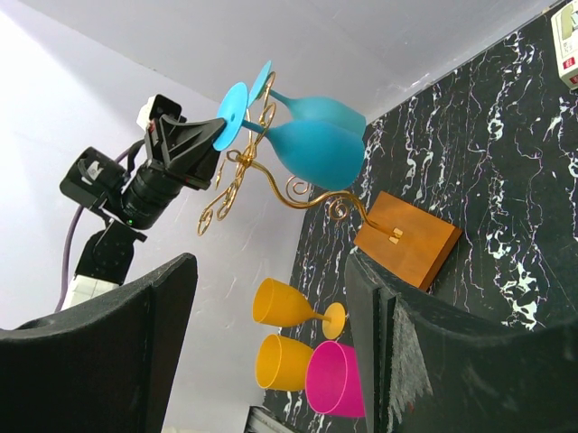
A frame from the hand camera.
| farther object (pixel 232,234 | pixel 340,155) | pixel 232,234 |
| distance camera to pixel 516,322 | 415 mm |
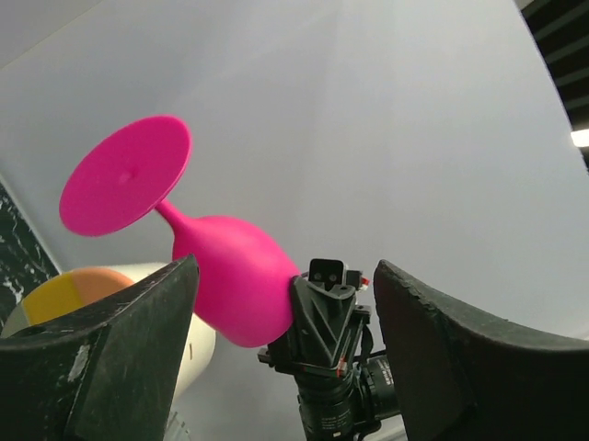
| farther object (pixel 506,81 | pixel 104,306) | pixel 506,81 |
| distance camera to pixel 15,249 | 615 mm |
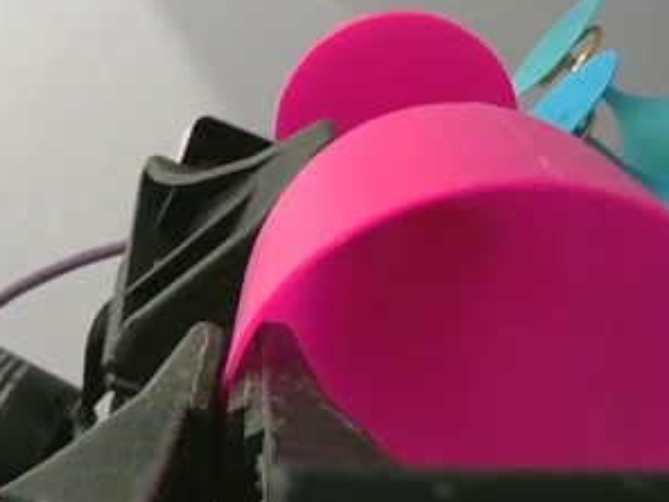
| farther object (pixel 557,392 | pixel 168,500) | pixel 557,392 |
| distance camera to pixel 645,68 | 858 mm |
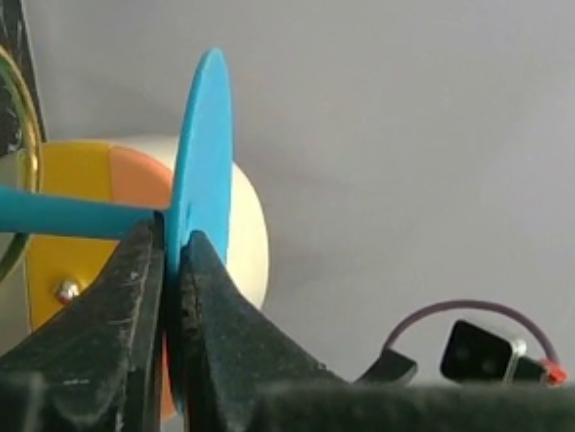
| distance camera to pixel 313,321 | 851 mm |
